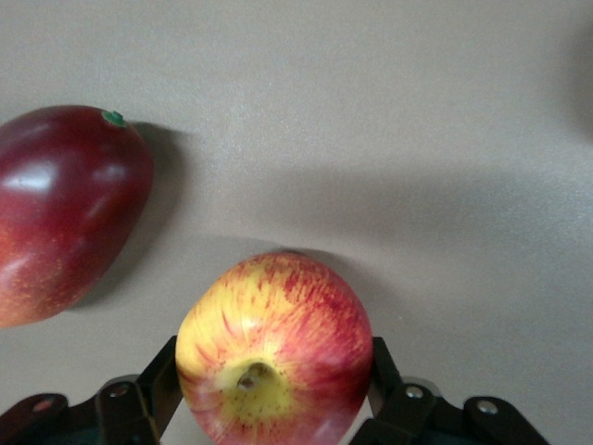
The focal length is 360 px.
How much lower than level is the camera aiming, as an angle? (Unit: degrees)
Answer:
79
